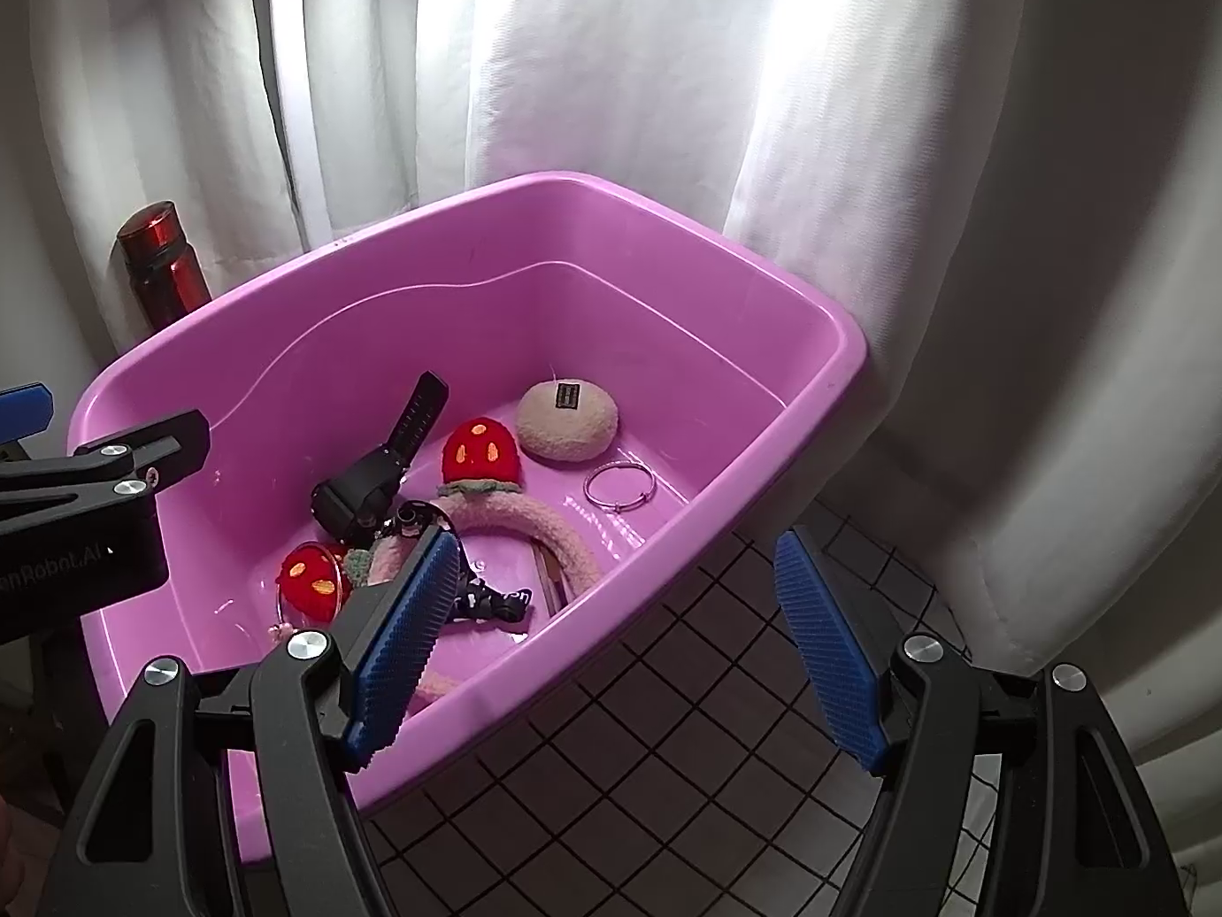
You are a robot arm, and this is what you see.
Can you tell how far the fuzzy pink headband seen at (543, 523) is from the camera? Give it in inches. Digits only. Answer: 13.3
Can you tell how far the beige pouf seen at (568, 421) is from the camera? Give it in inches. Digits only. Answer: 15.4
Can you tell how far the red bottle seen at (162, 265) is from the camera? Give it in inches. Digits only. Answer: 13.0
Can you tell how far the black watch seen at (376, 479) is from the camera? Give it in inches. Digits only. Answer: 12.4
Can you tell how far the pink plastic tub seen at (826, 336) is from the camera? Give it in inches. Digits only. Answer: 10.0
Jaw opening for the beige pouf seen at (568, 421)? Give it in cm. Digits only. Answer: 7.8
